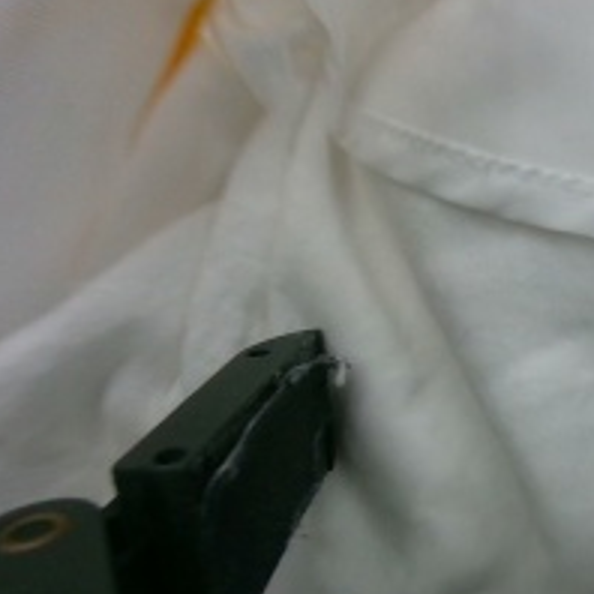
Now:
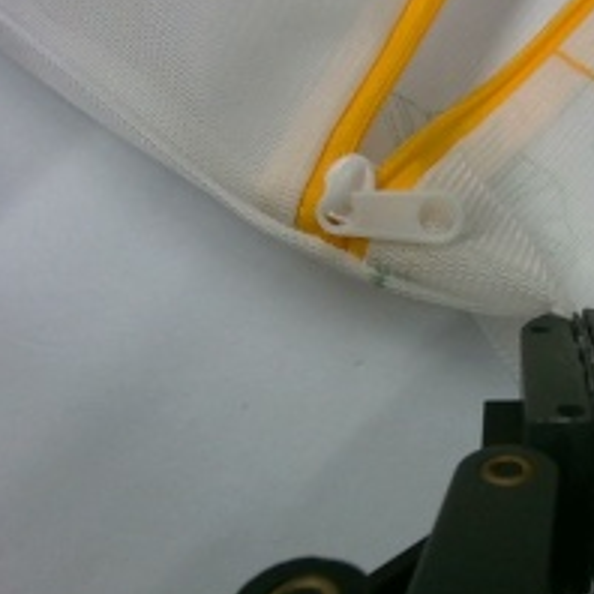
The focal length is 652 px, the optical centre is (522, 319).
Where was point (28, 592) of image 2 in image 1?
out of view
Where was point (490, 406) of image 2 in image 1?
on the gripper
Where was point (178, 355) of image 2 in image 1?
out of view
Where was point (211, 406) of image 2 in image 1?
out of view
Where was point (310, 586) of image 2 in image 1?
on the gripper
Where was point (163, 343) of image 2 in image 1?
out of view
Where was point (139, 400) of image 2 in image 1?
out of view
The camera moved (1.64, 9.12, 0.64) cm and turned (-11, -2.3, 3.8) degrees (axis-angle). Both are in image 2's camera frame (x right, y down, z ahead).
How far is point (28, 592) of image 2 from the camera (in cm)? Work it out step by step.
Match in image 1: out of view, so can't triangulate
Estimated depth: about 9.8 cm
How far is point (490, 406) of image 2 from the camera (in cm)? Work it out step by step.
Match in image 1: it moves with the camera, so can't triangulate
Estimated depth: about 9.0 cm
